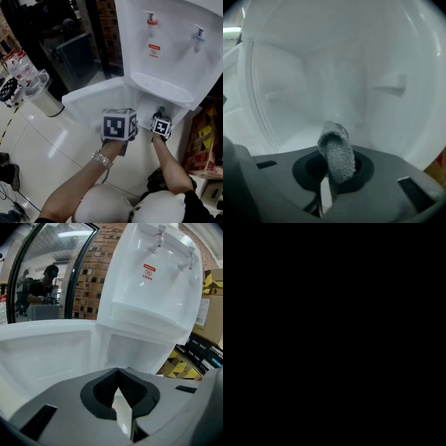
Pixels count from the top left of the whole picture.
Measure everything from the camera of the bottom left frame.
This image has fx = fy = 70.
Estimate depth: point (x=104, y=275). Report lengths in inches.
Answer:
13.6 inches from the camera.
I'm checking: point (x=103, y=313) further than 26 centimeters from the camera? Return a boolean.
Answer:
False
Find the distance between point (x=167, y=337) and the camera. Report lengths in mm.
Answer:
Close to 144 millimeters.
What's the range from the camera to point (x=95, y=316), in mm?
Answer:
The camera is 469 millimeters from point (x=95, y=316).
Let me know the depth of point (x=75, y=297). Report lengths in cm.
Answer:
42.5 centimeters, roughly.
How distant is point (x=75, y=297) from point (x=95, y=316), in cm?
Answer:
Just about 21.6 centimeters.
